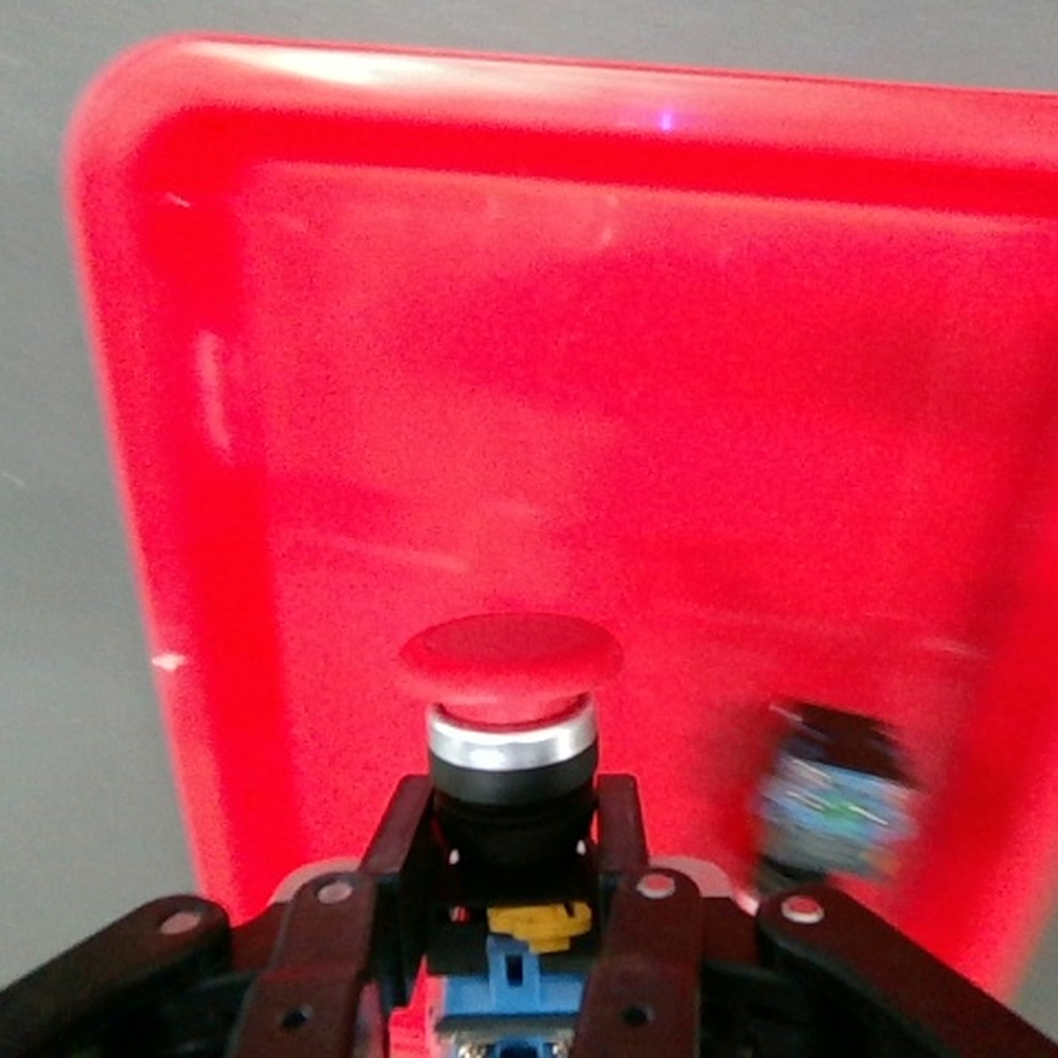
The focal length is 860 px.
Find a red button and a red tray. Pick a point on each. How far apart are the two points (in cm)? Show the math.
Red button: at (501, 671), depth ~ 14.9 cm
Red tray: at (843, 391), depth ~ 22.1 cm
Offset in the image plane ~ 10.3 cm
Depth offset = 22.1 - 14.9 = 7.2 cm
Total distance = sqrt(offset in the image plane**2 + depth offset**2) = sqrt(10.3**2 + 7.2**2) = 12.6 cm
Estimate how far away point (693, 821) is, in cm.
29.3
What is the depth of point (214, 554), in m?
0.25
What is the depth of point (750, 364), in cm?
22.1
